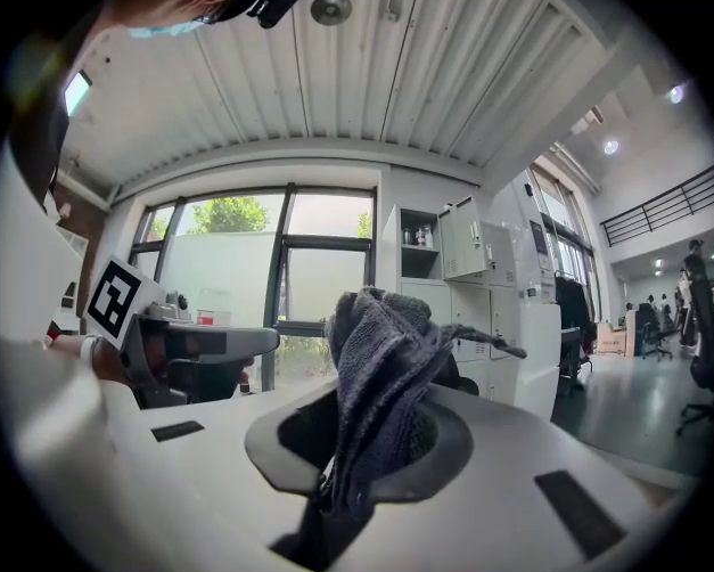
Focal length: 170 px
* **farthest of the spot at pixel (503, 397) and the spot at pixel (361, 227):** spot at pixel (361, 227)
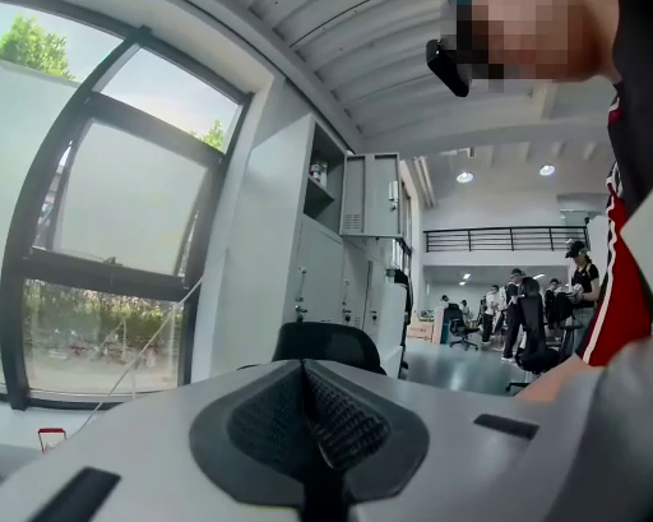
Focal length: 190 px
* **farthest of the spot at pixel (153, 139) and the spot at pixel (462, 337):** spot at pixel (462, 337)
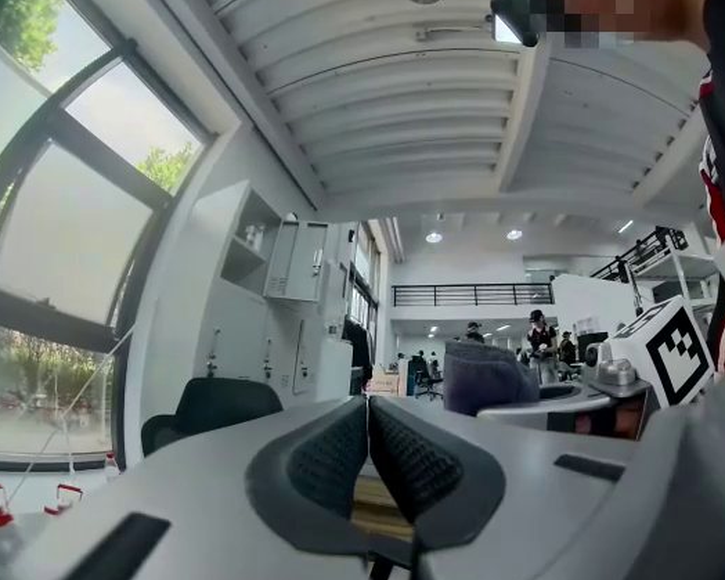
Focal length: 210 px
* **farthest of the spot at pixel (410, 280) and the spot at pixel (537, 128):** spot at pixel (410, 280)
